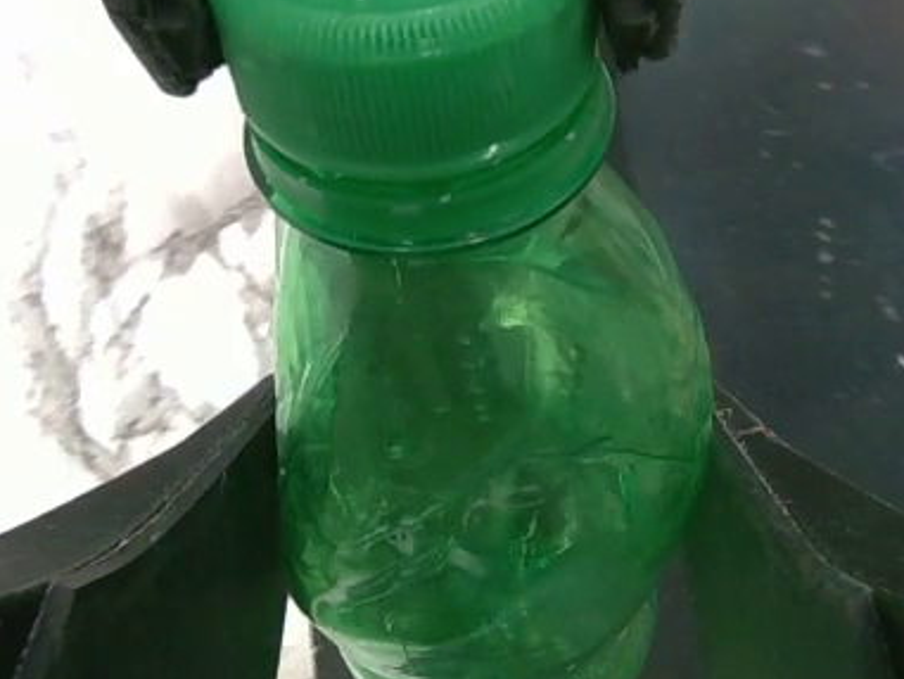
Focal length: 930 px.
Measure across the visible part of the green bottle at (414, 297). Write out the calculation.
Real size ~ 4.7 cm
Edge pixels: (276, 317), (673, 262)
Size in pixels = sqrt((673 - 276)**2 + (317 - 262)**2) = 401 px
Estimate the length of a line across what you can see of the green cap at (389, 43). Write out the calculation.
Real size ~ 2.8 cm
Edge pixels: (233, 74), (592, 3)
Size in pixels = sqrt((592 - 233)**2 + (74 - 3)**2) = 366 px
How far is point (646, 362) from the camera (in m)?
0.11
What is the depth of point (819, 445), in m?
0.41
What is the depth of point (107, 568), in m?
0.07
